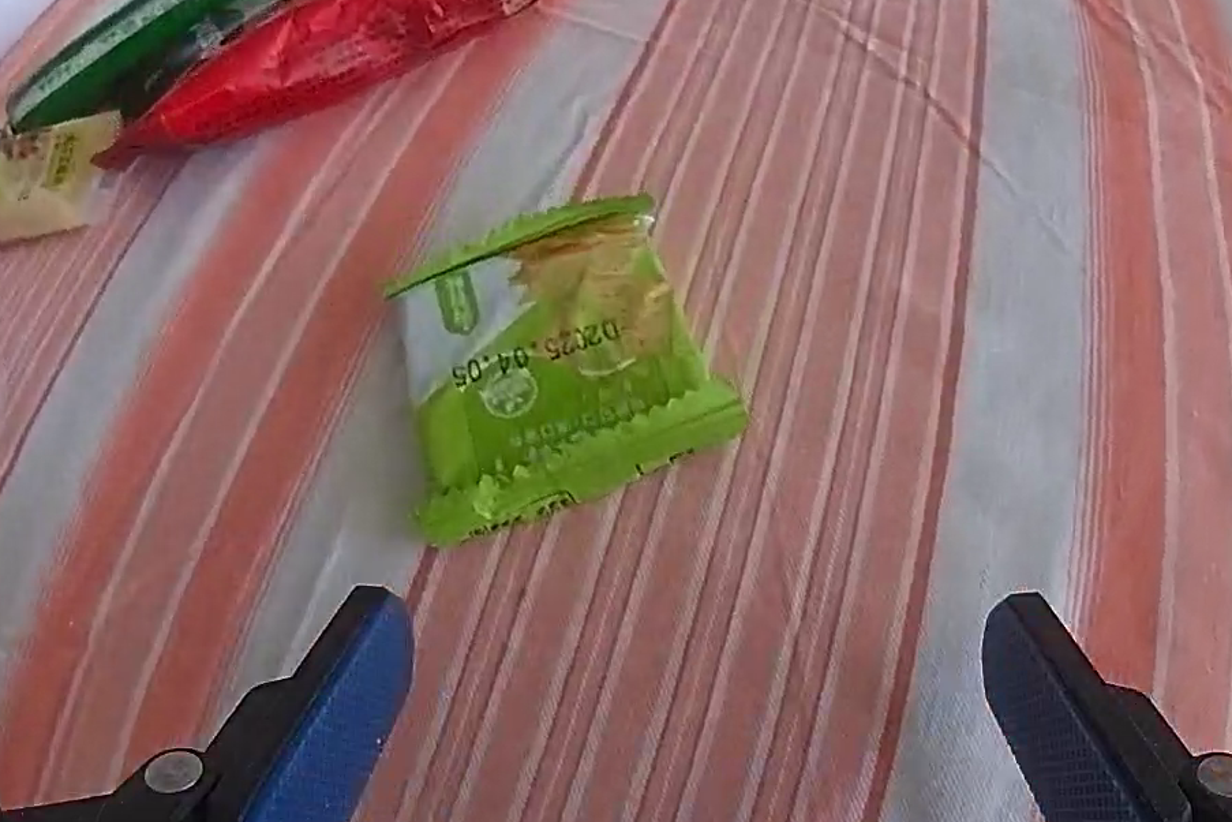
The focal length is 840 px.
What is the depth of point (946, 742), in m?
0.119
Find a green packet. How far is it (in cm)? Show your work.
Location: (551, 359)
Endpoints: (417, 418), (678, 305)
Size in pixels = √((678 − 417)² + (418 − 305)²) = 284 px
Real size ≈ 4.9 cm
Distance from the camera = focal length × real size / size in pixels = 840 × 4.9 / 284 = 14.5 cm
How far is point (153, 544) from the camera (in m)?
0.137
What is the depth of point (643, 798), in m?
0.117
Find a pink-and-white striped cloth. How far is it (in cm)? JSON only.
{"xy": [1150, 230], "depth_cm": 16.7}
